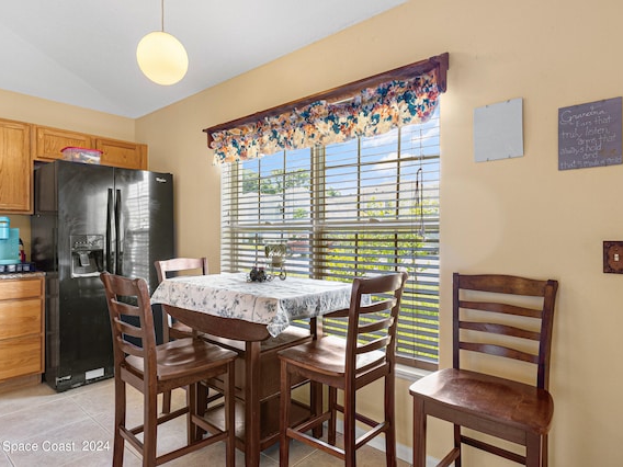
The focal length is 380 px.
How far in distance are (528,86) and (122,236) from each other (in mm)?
3077

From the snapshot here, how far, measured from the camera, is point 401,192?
2224mm

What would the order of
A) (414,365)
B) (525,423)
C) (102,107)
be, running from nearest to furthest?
(525,423)
(414,365)
(102,107)

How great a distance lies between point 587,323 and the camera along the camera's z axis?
1625 millimetres

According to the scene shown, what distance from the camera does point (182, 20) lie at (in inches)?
106

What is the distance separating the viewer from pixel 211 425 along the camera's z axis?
197 centimetres

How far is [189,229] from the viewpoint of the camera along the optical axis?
357 cm

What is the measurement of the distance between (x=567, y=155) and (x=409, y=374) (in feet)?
4.40

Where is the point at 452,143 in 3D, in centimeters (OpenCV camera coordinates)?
(74, -47, 201)

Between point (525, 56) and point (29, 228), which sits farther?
point (29, 228)

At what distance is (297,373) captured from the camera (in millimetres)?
1824

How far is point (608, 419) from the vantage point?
1.58 meters

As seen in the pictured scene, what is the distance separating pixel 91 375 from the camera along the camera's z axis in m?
3.13

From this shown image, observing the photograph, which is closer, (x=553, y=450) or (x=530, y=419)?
(x=530, y=419)

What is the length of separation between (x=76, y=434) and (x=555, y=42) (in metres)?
3.35

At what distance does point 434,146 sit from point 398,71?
45 cm

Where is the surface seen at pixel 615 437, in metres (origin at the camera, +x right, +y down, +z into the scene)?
(1.24, 0.83, 1.56)

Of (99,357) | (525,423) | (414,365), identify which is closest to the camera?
(525,423)

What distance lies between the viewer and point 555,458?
1691mm

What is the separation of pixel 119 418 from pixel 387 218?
175 centimetres

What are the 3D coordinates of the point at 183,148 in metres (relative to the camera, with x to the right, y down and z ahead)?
(-1.20, -0.80, 3.61)

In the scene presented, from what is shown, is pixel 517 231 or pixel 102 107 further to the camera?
pixel 102 107

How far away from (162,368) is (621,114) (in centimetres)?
220
